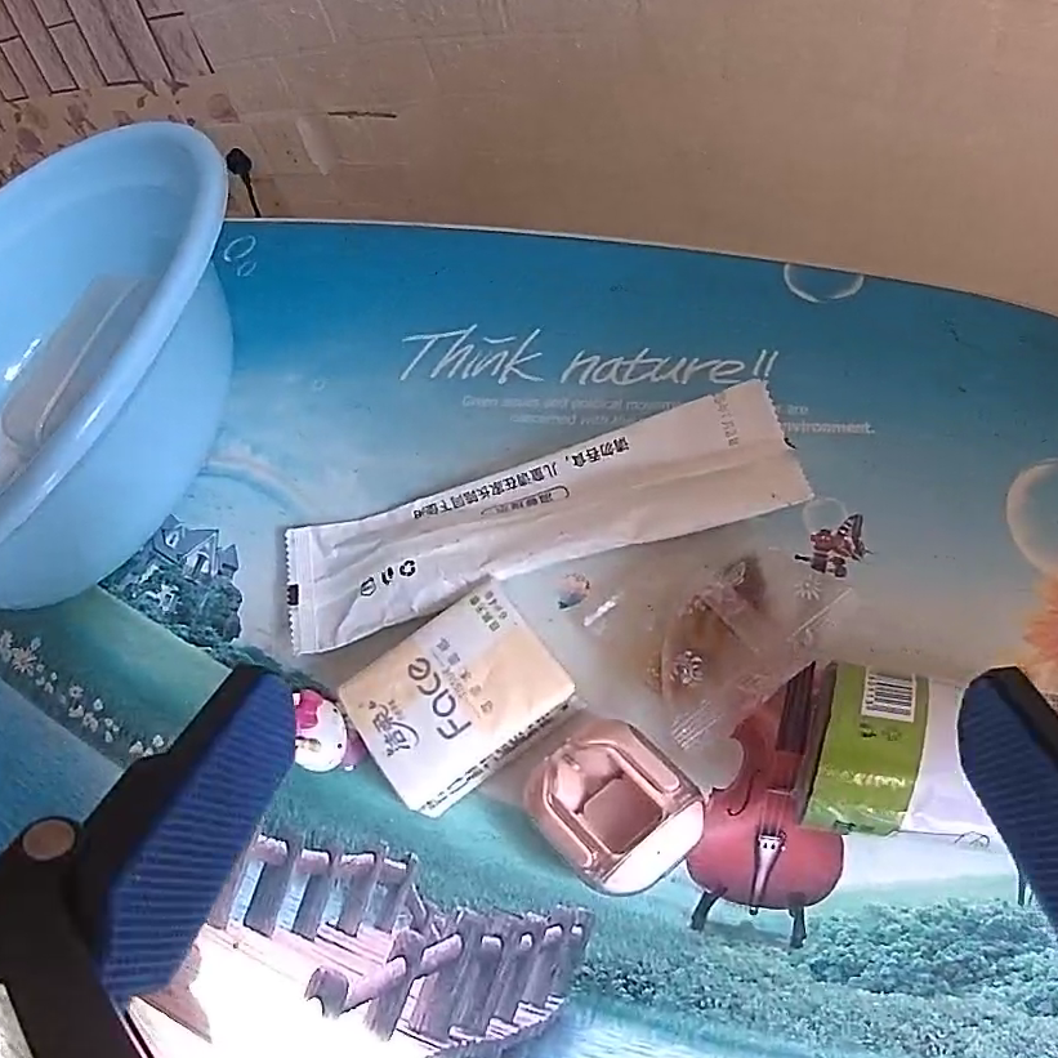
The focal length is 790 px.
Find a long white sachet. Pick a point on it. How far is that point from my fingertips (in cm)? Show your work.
Where the fingertips would meet: pixel (632, 656), depth ≈ 12.9 cm
Long white sachet: pixel (549, 529), depth ≈ 25.5 cm
Forward = object depth − fingertip depth = 25.5 − 12.9 = 12.6 cm
Right of the fingertips ≈ -2.6 cm
Down from the fingertips ≈ -0.7 cm
Straight-line distance = √(forward² + right² + down²) = √(12.6² + (-2.6)² + (-0.7)²) = 12.9 cm
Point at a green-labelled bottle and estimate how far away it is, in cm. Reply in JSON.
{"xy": [871, 748], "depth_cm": 17.7}
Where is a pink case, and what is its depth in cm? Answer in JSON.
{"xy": [616, 812], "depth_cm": 19.5}
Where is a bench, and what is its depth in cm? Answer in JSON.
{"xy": [949, 355], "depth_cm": 29.5}
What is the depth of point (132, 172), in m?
0.316
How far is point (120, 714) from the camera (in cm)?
24.4
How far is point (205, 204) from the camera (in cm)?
25.0
